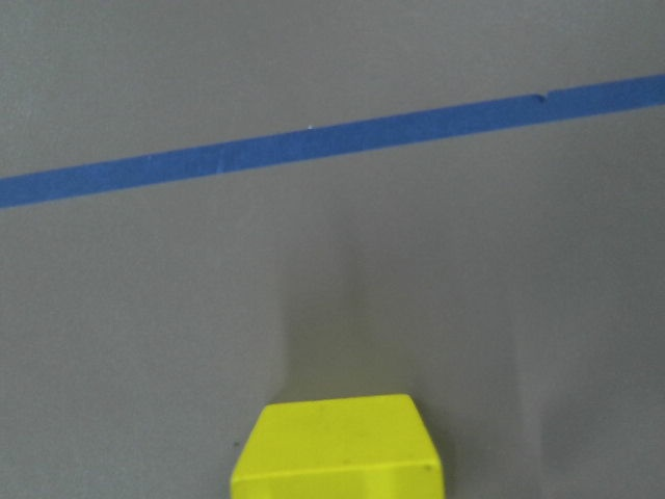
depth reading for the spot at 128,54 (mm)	161
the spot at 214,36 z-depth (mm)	161
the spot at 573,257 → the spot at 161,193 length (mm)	139
